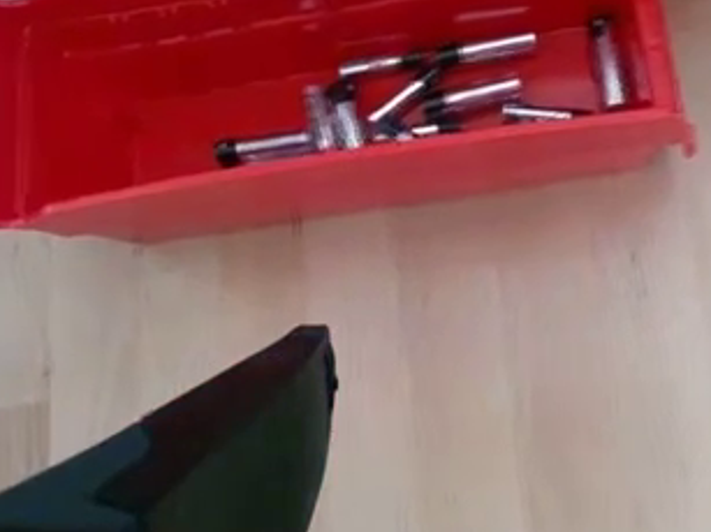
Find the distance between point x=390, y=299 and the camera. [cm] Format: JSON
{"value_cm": 37.5}
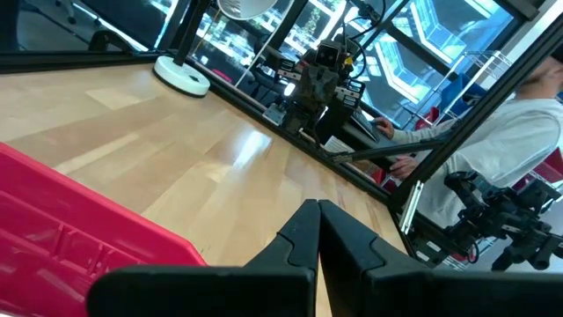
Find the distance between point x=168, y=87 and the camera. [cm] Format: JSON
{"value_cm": 59.8}
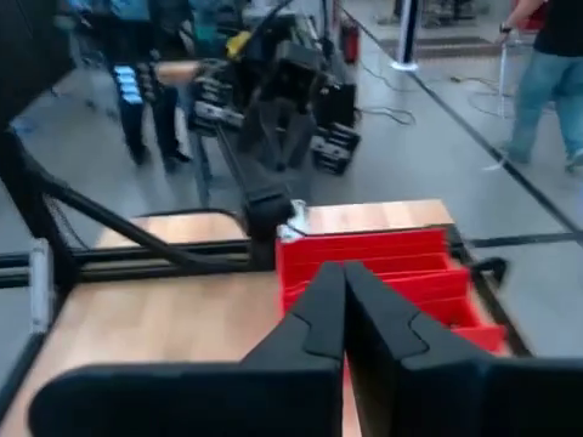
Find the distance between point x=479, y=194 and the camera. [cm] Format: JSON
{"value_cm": 245.1}
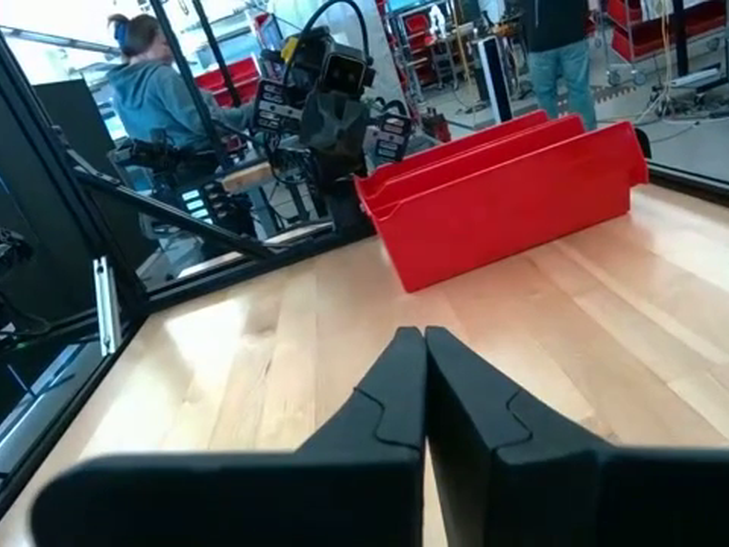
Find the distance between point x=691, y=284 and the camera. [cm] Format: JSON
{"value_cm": 37.8}
